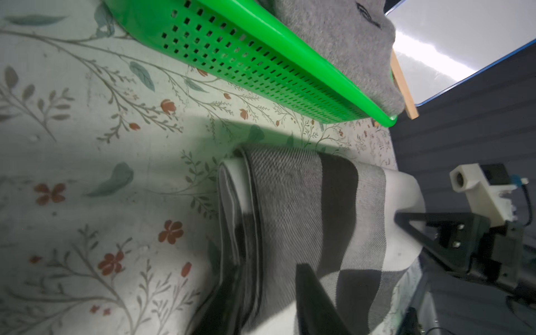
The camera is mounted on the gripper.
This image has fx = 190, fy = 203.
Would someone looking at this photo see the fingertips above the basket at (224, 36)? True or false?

False.

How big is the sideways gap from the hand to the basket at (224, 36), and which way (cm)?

left 2.9

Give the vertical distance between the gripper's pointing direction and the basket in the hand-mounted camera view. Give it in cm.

up 10.4

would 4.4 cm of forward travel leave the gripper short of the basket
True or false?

True.

